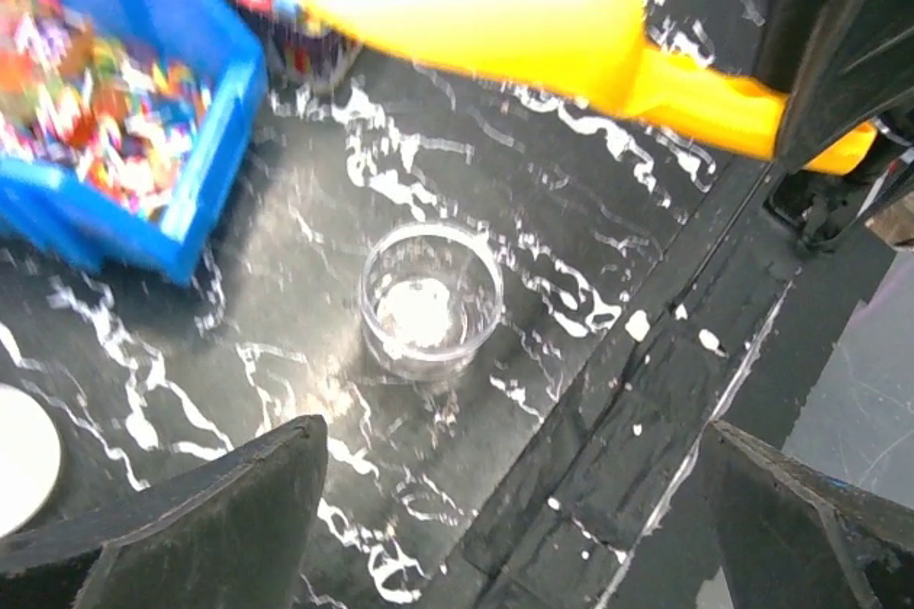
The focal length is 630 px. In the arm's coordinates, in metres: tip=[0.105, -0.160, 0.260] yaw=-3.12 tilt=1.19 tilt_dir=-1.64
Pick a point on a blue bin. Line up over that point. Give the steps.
Blue bin: at (16, 196)
Going straight down, the gripper lands at: (417, 502)
Gap right in the image ≈ -0.200 m
Gap up in the image ≈ 0.127 m
Image right, in the arm's axes = (cos(yaw), sin(yaw)) = (cos(-3.12), sin(-3.12)) = (-1.000, -0.022)
Image up, in the arm's axes = (-sin(yaw), cos(yaw)) = (0.022, -1.000)
Move = gap right · image right + gap up · image up = -0.200 · (-1.000, -0.022) + 0.127 · (0.022, -1.000) = (0.203, -0.123) m
Goal = tip + move = (0.105, -0.160) + (0.203, -0.123) = (0.308, -0.283) m
Length of the move = √(0.203² + (-0.123)²) = 0.237 m
Lined up before moving (within 0.02 m)? 0.237 ≥ 0.02, so no
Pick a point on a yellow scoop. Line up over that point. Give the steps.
Yellow scoop: at (567, 47)
Going straight down, the gripper lands at: (417, 502)
Gap right in the image ≈ 0.016 m
Gap up in the image ≈ 0.115 m
Image right, in the arm's axes = (cos(yaw), sin(yaw)) = (cos(-3.12), sin(-3.12)) = (-1.000, -0.022)
Image up, in the arm's axes = (-sin(yaw), cos(yaw)) = (0.022, -1.000)
Move = gap right · image right + gap up · image up = 0.016 · (-1.000, -0.022) + 0.115 · (0.022, -1.000) = (-0.013, -0.115) m
Goal = tip + move = (0.105, -0.160) + (-0.013, -0.115) = (0.092, -0.275) m
Length of the move = √((-0.013)² + (-0.115)²) = 0.116 m
Lined up before moving (within 0.02 m)? 0.116 ≥ 0.02, so no
